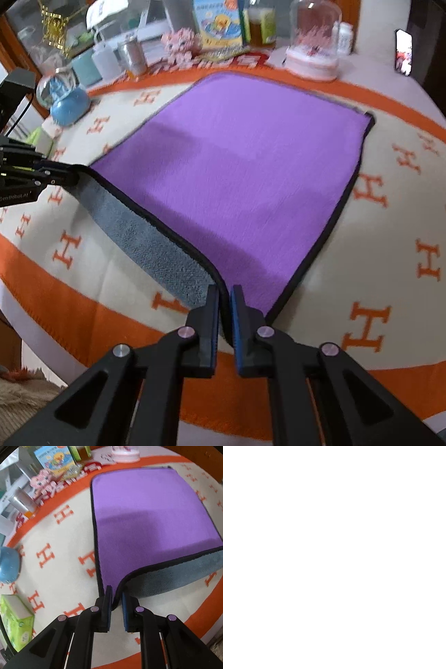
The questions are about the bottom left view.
### Work out which of point x=73, y=520 and the grey underside at pixel x=175, y=576 is closer to the camera. Answer in a sentence.
The grey underside at pixel x=175, y=576 is nearer.

### Camera distance of the purple towel at pixel x=149, y=523? Tell me briefly.
18.1 centimetres from the camera.

### Measure the straight-line distance from point x=133, y=592 to the purple towel at pixel x=149, y=523. Tell me briefly.
Approximately 12.8 centimetres.

### whats closer to the camera point x=157, y=534 or point x=46, y=526
Answer in a sentence.
Point x=157, y=534 is nearer the lens.

